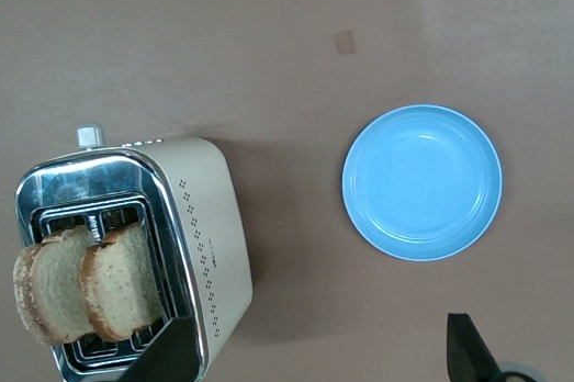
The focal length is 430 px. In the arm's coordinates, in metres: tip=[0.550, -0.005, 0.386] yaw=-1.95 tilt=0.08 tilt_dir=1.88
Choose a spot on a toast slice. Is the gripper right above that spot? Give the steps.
Toast slice: pixel (117, 280)
Spot straight below the gripper: (361, 171)
Error right in the picture ≈ -0.213 m
Error up in the picture ≈ -0.069 m
Picture right, in the arm's axes = (cos(yaw), sin(yaw)) = (cos(-1.95), sin(-1.95)) = (-0.370, -0.929)
Picture up, in the arm's axes = (-sin(yaw), cos(yaw)) = (0.929, -0.370)
Move = error right × picture right + error up × picture up = -0.213 × (-0.370, -0.929) + (-0.069) × (0.929, -0.370) = (0.015, 0.223) m
Target = tip + move = (0.550, -0.005) + (0.015, 0.223) = (0.565, 0.218) m
Distance to move = √(0.015² + 0.223²) = 0.224 m
Lined up (within 0.02 m)? 0.224 ≥ 0.02, so no
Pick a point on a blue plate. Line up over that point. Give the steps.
Blue plate: pixel (421, 170)
Spot straight below the gripper: (361, 171)
Error right in the picture ≈ 0.077 m
Error up in the picture ≈ -0.001 m
Picture right, in the arm's axes = (cos(yaw), sin(yaw)) = (cos(-1.95), sin(-1.95)) = (-0.370, -0.929)
Picture up, in the arm's axes = (-sin(yaw), cos(yaw)) = (0.929, -0.370)
Move = error right × picture right + error up × picture up = 0.077 × (-0.370, -0.929) + (-0.001) × (0.929, -0.370) = (-0.029, -0.071) m
Target = tip + move = (0.550, -0.005) + (-0.029, -0.071) = (0.521, -0.076) m
Distance to move = √((-0.029)² + (-0.071)²) = 0.077 m
Lined up before moving (within 0.02 m)? 0.077 ≥ 0.02, so no
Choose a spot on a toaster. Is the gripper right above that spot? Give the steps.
Toaster: pixel (170, 186)
Spot straight below the gripper: (361, 171)
Error right in the picture ≈ -0.172 m
Error up in the picture ≈ 0.012 m (measured parallel to the ground, though from here the point appears below the landing spot)
Picture right, in the arm's axes = (cos(yaw), sin(yaw)) = (cos(-1.95), sin(-1.95)) = (-0.370, -0.929)
Picture up, in the arm's axes = (-sin(yaw), cos(yaw)) = (0.929, -0.370)
Move = error right × picture right + error up × picture up = -0.172 × (-0.370, -0.929) + 0.012 × (0.929, -0.370) = (0.075, 0.155) m
Target = tip + move = (0.550, -0.005) + (0.075, 0.155) = (0.625, 0.150) m
Distance to move = √(0.075² + 0.155²) = 0.172 m
Lined up (within 0.02 m)? 0.172 ≥ 0.02, so no
